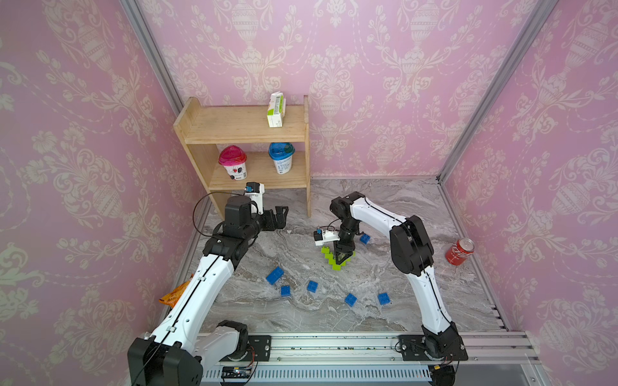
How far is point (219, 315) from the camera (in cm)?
82.4
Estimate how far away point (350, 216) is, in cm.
76.3
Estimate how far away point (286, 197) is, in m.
1.15
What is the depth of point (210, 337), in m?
0.57
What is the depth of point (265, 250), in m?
0.97
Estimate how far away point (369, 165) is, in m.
1.20
